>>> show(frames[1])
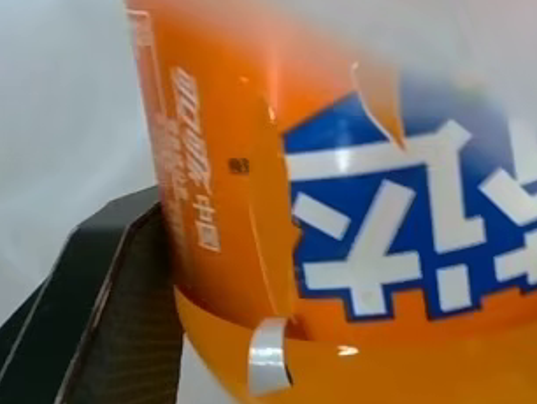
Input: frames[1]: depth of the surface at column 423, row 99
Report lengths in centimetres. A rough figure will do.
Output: 7 centimeters
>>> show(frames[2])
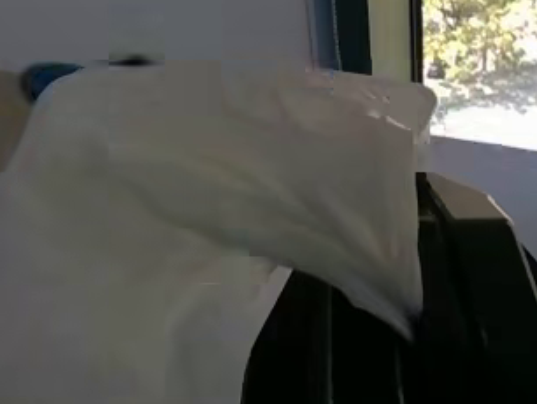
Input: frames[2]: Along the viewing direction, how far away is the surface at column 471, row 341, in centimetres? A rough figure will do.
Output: 6 centimeters
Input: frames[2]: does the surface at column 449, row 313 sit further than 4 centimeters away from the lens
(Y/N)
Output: Y
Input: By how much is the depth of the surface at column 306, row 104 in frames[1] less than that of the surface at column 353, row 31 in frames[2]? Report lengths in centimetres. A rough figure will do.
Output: 72 centimeters
